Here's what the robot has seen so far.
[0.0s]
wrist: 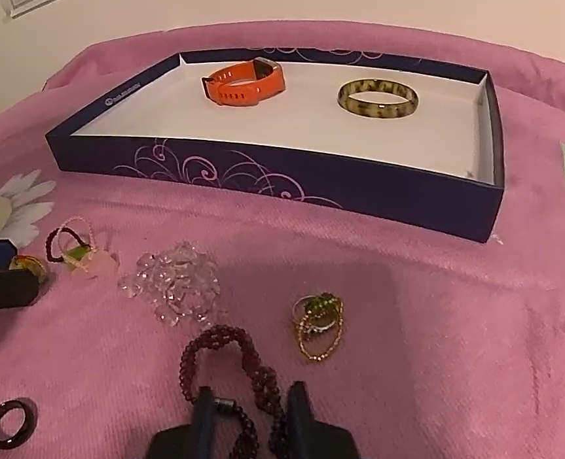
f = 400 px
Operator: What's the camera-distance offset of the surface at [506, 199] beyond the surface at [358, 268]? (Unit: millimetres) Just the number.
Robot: 33
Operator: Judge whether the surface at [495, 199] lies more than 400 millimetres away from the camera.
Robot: No
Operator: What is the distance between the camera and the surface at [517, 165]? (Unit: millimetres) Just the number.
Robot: 232
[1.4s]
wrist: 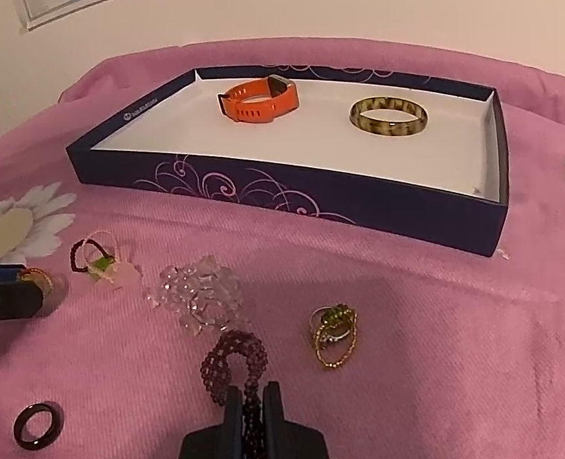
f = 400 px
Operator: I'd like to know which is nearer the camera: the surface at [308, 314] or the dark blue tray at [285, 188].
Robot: surface at [308, 314]
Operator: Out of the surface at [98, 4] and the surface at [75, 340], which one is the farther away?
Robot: surface at [98, 4]
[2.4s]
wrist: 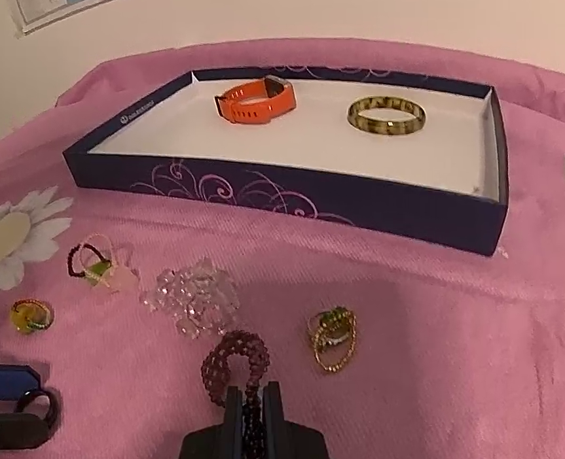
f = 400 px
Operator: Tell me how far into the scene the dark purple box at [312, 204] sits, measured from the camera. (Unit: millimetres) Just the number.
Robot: 214
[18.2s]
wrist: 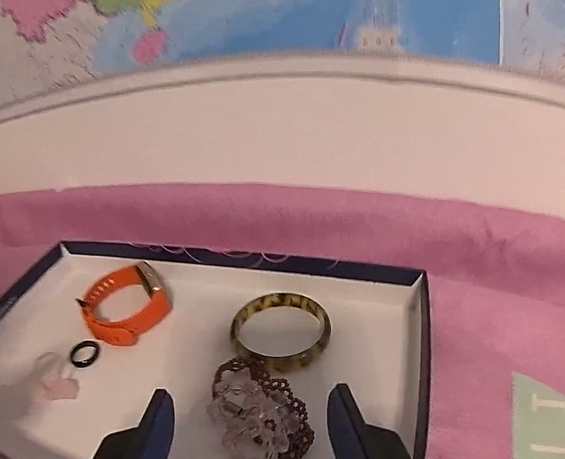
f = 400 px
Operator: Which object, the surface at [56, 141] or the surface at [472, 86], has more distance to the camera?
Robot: surface at [56, 141]
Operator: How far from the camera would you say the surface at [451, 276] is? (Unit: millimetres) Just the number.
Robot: 309
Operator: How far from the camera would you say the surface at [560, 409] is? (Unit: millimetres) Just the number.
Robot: 169
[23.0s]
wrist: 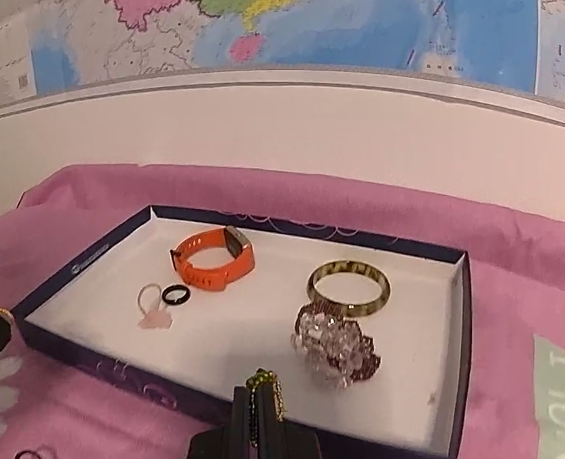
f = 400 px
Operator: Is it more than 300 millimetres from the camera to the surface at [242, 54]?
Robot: Yes
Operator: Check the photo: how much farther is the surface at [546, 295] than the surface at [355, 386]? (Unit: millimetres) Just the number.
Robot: 57
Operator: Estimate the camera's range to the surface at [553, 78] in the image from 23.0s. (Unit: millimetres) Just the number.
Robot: 287
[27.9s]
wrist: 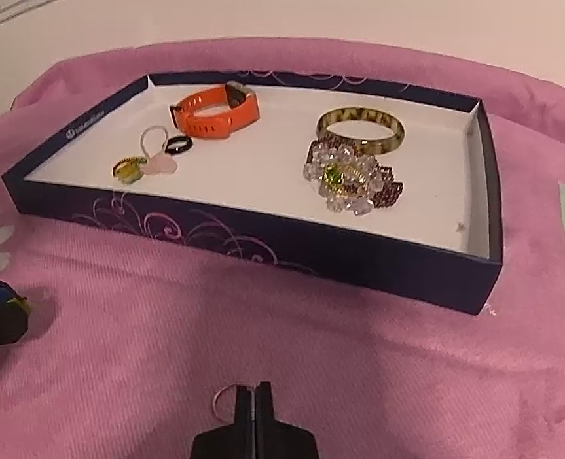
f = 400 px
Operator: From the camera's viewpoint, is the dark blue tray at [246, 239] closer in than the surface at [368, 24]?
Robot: Yes
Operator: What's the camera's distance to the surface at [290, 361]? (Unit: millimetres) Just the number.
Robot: 149
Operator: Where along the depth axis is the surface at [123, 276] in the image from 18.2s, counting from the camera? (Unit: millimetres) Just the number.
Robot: 292
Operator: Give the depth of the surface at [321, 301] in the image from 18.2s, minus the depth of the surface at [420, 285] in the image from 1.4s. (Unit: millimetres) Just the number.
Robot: 91
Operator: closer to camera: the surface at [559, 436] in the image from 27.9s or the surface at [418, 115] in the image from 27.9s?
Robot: surface at [559, 436] in the image from 27.9s
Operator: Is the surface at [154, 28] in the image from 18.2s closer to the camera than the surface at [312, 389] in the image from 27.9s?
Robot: No
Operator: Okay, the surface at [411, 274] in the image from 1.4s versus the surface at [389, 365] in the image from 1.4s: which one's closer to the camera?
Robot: surface at [389, 365] in the image from 1.4s
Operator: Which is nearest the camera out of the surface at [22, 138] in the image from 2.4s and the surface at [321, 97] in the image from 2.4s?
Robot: surface at [321, 97] in the image from 2.4s
